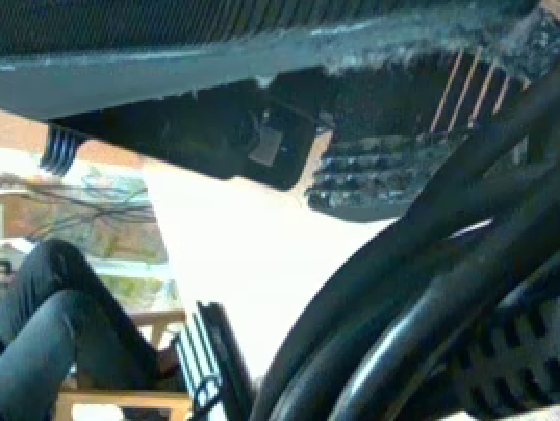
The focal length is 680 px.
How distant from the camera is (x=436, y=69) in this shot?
0.15 meters

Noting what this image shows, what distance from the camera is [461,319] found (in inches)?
2.98

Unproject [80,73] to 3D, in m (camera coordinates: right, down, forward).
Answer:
(-0.024, -0.017, 0.084)

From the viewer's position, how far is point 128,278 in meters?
2.35

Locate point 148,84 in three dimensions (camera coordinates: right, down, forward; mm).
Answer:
(-16, -15, 85)

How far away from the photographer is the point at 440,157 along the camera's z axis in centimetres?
14.6

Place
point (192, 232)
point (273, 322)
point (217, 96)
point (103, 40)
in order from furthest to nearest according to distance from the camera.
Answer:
point (192, 232) > point (273, 322) > point (217, 96) > point (103, 40)

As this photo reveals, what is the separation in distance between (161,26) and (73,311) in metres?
1.60

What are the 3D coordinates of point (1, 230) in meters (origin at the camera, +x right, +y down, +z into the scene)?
(-0.924, 0.068, 2.280)

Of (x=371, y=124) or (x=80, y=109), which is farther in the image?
(x=371, y=124)

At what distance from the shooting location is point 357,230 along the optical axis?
0.44m

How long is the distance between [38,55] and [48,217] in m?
2.41

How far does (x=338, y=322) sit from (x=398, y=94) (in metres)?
0.08

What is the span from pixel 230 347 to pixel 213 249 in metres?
0.11

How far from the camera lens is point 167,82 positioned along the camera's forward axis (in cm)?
8.4

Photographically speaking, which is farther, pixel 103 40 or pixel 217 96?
pixel 217 96

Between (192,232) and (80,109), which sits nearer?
(80,109)

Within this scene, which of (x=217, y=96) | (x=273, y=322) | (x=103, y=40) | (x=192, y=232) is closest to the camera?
(x=103, y=40)

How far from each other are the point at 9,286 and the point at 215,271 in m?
1.38

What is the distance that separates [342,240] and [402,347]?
0.37m

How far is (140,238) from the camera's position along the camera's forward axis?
2.45 m

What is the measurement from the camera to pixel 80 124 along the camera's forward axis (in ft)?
0.38

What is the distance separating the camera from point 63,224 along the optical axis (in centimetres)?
237.8
